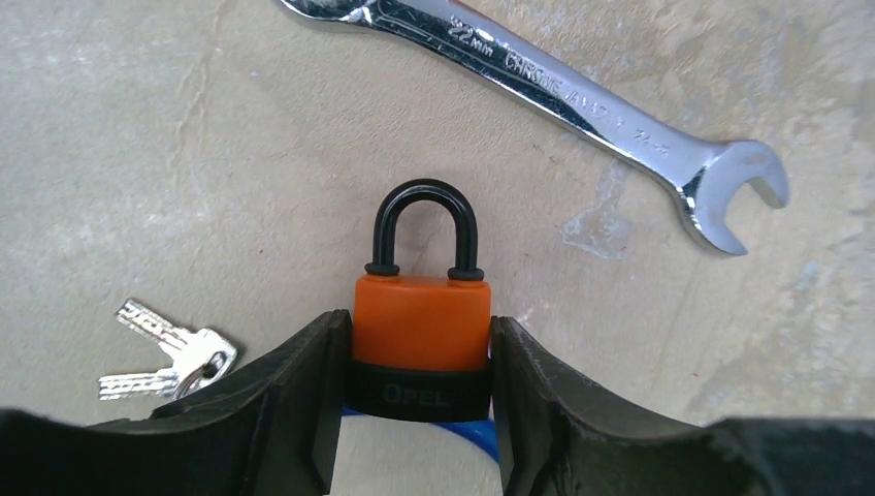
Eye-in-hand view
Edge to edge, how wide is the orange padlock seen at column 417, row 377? 0.040 m
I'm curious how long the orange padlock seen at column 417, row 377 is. 0.070 m
